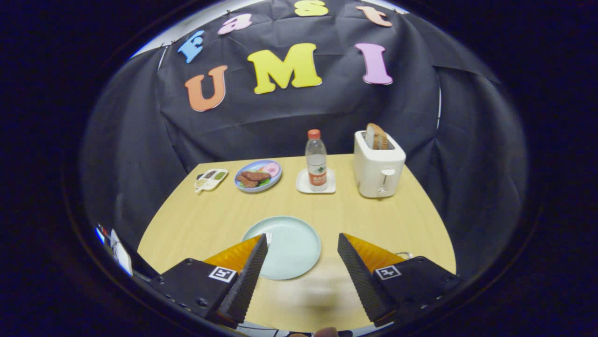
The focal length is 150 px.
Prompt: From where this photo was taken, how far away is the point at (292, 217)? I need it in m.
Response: 0.394

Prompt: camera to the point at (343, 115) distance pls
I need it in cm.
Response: 68.7

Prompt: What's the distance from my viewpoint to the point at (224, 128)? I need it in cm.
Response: 74.7

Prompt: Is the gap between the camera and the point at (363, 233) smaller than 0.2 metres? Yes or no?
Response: No

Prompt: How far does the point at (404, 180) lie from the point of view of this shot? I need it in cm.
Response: 48.7

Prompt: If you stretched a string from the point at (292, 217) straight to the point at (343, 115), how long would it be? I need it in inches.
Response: 23.3

